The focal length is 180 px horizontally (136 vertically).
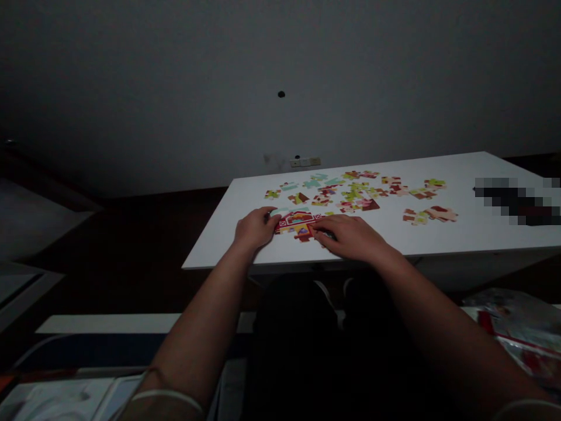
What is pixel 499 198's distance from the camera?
37.0 centimetres

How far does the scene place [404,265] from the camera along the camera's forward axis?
0.28 m

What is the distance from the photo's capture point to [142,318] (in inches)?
25.04

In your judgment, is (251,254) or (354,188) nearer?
(251,254)

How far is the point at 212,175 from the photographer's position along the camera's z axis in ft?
5.45

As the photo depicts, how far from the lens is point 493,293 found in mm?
389

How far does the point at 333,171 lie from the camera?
0.61 meters

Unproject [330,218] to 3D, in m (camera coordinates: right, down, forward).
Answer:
(0.107, 0.024, 0.375)

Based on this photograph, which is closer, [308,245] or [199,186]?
[308,245]

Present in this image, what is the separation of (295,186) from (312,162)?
99.9 cm

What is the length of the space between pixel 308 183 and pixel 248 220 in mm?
278

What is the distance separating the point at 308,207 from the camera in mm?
483

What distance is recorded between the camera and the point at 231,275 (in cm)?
33.2

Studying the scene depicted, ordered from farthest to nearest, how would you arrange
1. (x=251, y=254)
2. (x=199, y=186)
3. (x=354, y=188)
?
(x=199, y=186)
(x=354, y=188)
(x=251, y=254)

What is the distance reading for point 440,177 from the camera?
46.2 cm

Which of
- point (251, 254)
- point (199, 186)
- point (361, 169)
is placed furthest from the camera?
point (199, 186)

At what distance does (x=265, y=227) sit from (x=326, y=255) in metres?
0.15

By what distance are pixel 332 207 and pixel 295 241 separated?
0.517ft

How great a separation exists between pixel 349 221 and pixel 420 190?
0.27 m

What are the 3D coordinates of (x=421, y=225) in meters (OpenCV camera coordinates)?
(0.307, 0.044, 0.359)

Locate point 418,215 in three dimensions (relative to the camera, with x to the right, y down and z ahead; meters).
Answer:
(0.316, 0.015, 0.378)

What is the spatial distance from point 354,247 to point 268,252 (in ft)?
0.60
